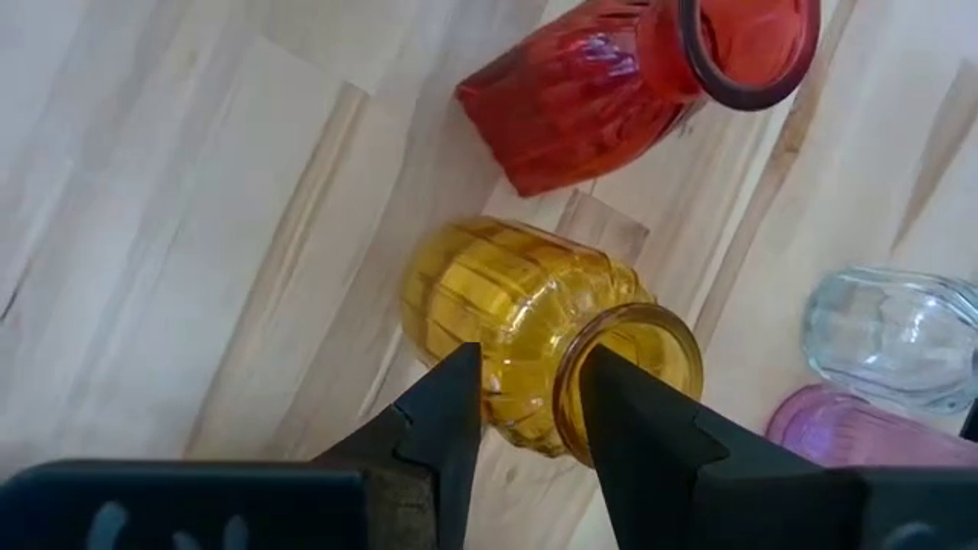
**Give the along-axis distance from the fingertip plane to the red vase seen at <582, 97>. Use mm. A rough figure will do.**
approximately 46 millimetres

**displacement to the yellow vase seen at <517, 291>, fingertip origin, gripper axes
Use mm. A rough figure will do.**
left: 4 millimetres, up: 12 millimetres, forward: 15 millimetres

**Find the left/right offset of the red vase seen at <582, 97> relative to the tips of the gripper. Use mm. A rough figure will do.**
right: 14 millimetres

**From what the wrist cam shows, up or down to be dead-on the red vase seen at <582, 97>?**
up

